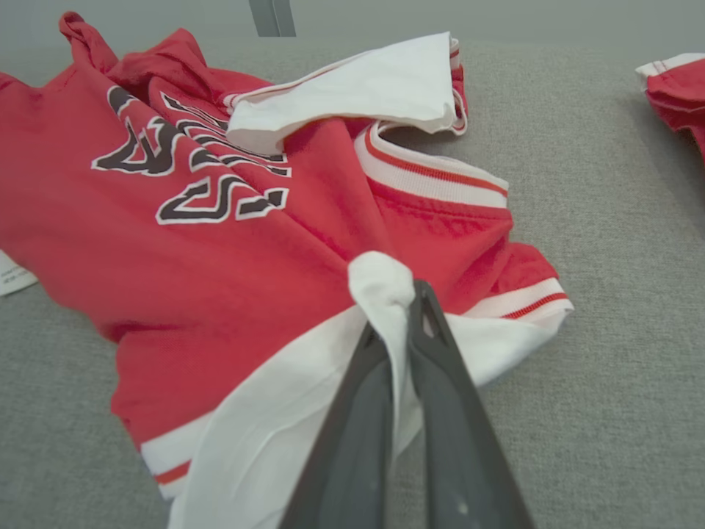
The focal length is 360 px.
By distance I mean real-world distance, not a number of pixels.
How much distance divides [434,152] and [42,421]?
9.00 inches

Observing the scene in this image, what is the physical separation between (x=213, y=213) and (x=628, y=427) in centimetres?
19.7

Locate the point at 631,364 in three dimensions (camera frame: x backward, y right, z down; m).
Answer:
(-0.135, 0.113, 0.041)

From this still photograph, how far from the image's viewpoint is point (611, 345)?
140 mm

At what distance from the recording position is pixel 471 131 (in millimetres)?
230

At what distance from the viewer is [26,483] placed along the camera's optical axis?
145 mm

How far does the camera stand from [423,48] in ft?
0.755

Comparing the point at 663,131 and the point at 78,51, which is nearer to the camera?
the point at 663,131

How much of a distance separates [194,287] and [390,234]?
0.287 feet

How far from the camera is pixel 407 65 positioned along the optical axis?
22.4 centimetres

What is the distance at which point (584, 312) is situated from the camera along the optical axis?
14.9 cm

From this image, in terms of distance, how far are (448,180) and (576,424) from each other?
0.118m

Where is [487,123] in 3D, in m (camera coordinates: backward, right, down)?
(-0.234, 0.090, -0.094)

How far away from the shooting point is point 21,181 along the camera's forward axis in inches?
7.99

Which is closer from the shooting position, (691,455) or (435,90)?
(691,455)

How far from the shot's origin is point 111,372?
16.2 centimetres

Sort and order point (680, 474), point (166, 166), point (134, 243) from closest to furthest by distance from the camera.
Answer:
point (680, 474)
point (134, 243)
point (166, 166)

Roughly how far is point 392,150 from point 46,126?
0.723ft

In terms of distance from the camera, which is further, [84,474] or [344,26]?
[344,26]

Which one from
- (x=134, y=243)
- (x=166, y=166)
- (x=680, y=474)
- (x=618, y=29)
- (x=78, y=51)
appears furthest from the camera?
(x=618, y=29)

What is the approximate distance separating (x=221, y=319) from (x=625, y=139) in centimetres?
25.7

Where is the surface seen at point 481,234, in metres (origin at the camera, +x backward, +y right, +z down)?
(-0.160, 0.058, -0.013)

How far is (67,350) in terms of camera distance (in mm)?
170
